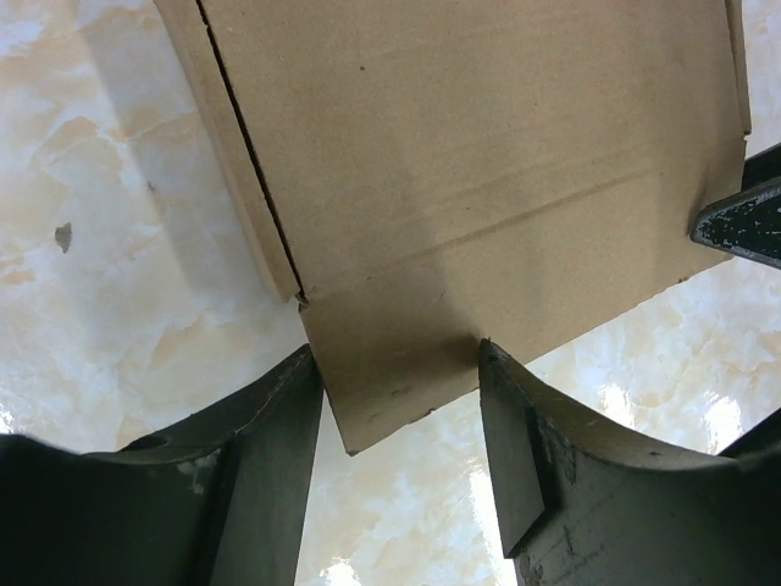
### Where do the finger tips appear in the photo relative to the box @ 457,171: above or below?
below

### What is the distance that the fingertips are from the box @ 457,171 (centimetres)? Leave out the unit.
6

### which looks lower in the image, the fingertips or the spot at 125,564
the spot at 125,564

